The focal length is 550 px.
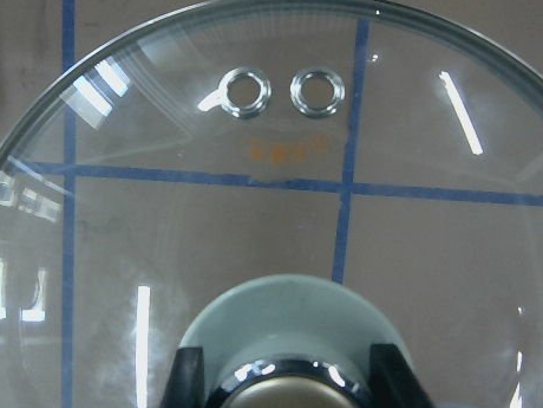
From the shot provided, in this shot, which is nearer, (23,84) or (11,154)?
(11,154)

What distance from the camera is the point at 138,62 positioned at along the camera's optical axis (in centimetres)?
20.2

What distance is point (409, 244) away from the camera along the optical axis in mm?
461

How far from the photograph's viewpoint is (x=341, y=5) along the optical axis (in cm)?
19.3

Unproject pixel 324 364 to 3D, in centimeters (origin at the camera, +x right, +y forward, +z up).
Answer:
(1.3, 13.8, -3.9)

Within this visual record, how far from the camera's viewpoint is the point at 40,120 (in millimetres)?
194

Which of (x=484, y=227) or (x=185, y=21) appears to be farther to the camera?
(x=484, y=227)

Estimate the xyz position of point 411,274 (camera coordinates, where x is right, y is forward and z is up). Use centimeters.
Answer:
(11.5, 46.1, -5.8)

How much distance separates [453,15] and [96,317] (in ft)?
1.224

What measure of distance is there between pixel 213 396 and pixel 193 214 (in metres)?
0.290

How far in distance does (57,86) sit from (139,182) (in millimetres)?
219

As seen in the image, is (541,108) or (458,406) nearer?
(541,108)

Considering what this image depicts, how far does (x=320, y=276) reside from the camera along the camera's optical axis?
1.542ft

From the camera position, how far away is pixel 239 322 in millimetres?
158

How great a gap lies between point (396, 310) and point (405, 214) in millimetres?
79

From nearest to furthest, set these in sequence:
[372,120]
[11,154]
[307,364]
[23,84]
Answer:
[307,364]
[11,154]
[372,120]
[23,84]

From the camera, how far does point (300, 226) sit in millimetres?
461

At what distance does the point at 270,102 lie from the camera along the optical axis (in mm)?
315

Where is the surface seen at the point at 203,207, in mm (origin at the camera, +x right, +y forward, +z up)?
(-53, 425, -3)

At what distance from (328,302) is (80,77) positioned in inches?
4.64

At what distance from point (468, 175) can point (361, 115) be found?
10.1cm

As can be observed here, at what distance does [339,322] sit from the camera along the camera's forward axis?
6.19 inches

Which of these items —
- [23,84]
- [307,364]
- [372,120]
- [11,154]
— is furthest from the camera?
[23,84]
